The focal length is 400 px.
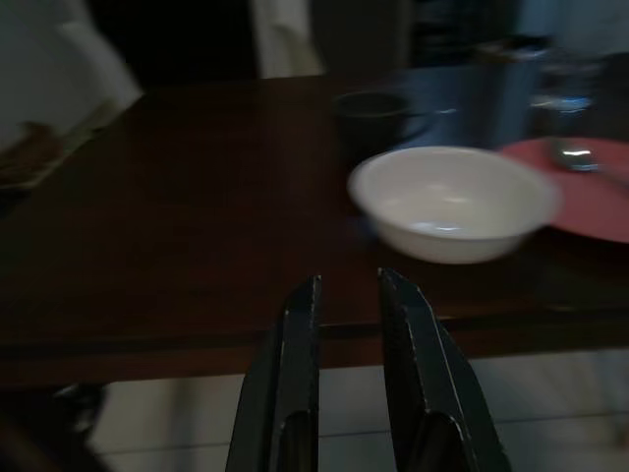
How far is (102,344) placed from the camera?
0.922 feet

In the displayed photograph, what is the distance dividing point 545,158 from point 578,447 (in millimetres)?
781

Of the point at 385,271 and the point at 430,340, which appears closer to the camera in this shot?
the point at 430,340

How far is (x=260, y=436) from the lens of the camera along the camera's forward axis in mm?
62

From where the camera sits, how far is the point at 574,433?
912 mm

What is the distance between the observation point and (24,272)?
1.139ft

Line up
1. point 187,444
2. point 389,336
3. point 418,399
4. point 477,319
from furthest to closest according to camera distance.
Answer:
1. point 187,444
2. point 477,319
3. point 389,336
4. point 418,399

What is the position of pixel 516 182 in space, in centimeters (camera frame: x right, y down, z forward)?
(16.2, -4.3, 32.9)

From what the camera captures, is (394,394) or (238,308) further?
(238,308)

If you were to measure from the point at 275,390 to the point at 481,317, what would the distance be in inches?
9.08

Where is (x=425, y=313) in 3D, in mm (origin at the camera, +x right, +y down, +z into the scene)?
(22, 16, 83)

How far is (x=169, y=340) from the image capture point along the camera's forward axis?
279mm

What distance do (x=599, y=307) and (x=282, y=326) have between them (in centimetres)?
27.1

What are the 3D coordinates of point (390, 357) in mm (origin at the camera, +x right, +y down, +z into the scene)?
(15, 26, 86)

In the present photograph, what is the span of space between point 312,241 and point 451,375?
11.07 inches

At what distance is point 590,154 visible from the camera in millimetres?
422

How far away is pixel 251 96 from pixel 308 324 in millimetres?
812

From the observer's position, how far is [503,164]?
0.34m

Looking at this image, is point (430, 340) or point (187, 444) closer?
point (430, 340)

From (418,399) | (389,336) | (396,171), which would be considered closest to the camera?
(418,399)

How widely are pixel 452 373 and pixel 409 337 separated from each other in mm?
10

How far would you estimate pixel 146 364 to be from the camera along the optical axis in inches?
11.25

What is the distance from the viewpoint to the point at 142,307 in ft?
0.99
